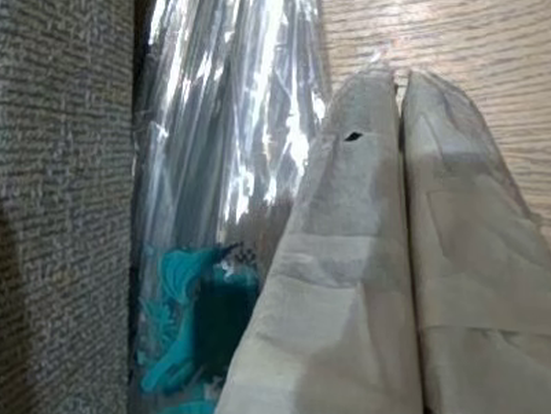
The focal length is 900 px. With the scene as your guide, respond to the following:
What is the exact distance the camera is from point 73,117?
366 mm

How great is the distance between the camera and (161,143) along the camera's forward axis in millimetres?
536

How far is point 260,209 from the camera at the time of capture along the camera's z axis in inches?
21.04

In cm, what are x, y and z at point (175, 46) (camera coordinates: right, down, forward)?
(-6.2, -9.9, 55.0)

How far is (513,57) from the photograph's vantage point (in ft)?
1.911

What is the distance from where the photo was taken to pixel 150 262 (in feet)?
1.712

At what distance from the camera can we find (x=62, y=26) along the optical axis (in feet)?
1.146

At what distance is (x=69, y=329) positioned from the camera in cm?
37.3

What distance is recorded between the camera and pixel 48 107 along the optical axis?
1.096 feet

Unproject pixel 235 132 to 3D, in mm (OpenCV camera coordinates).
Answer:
(-24, -45, 538)

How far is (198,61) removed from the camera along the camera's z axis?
54.6 centimetres
